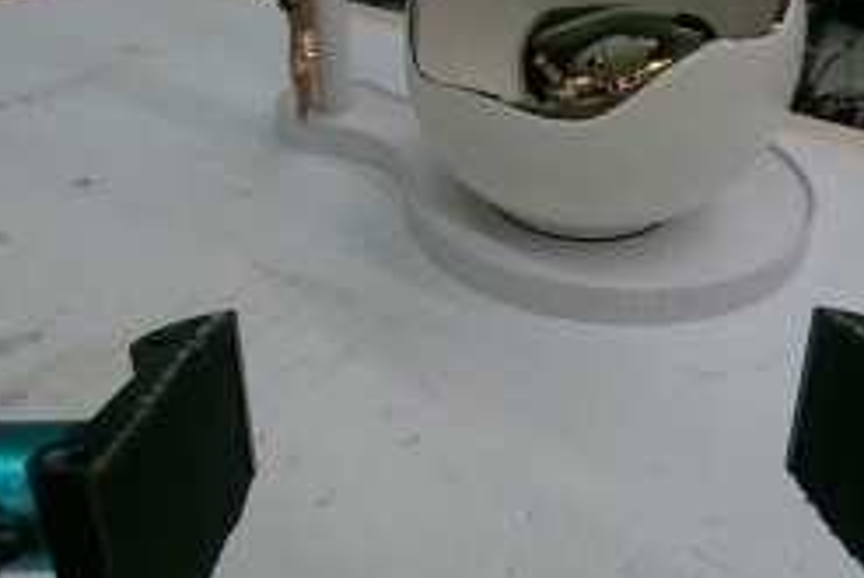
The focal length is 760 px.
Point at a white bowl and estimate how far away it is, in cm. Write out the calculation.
Location: (592, 180)
Edge pixels: (414, 108), (785, 108)
Size in the image = 785 - 414 = 371 px
Real size ≈ 11.9 cm
Distance from the camera = focal length * real size / size in the image = 760 * 11.9 / 371 = 24.4 cm
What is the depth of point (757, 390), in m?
0.237
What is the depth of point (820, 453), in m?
0.106
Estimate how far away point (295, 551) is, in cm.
19.2
